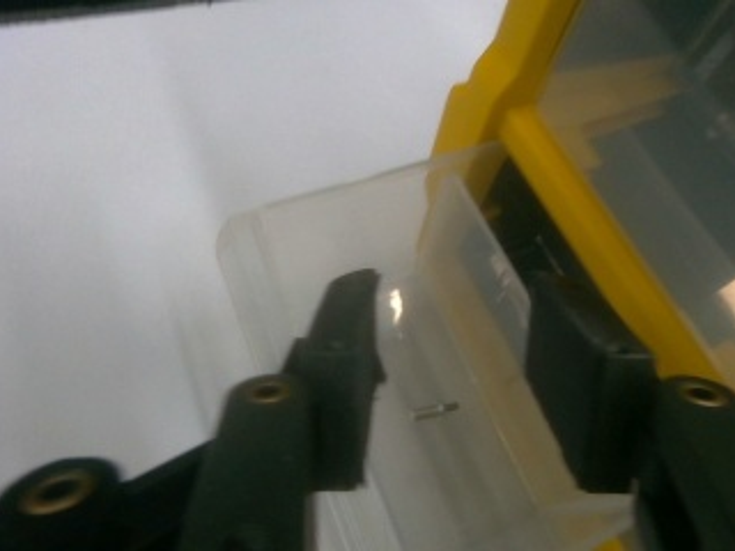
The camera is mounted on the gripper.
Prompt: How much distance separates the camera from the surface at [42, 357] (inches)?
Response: about 9.1 inches

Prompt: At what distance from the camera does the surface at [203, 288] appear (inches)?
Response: about 10.0 inches

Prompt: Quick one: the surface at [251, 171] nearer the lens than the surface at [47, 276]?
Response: no

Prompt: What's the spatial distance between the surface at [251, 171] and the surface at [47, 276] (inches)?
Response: about 4.4 inches

